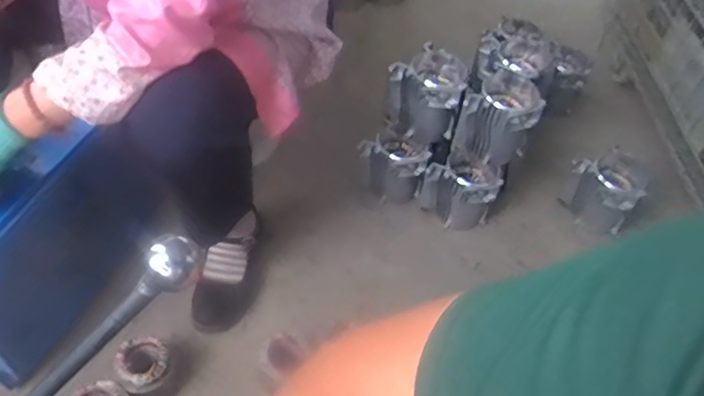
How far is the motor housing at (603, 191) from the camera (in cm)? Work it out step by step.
Opposite edges: (627, 153), (575, 221)
True span ≈ 16.7 cm
Span in pixels = √((627 - 575)² + (221 - 153)²) = 86 px
Focal length ≈ 610 px
Depth = focal length · true span / span in pixels = 610 · 16.7 / 86 = 118.5 cm
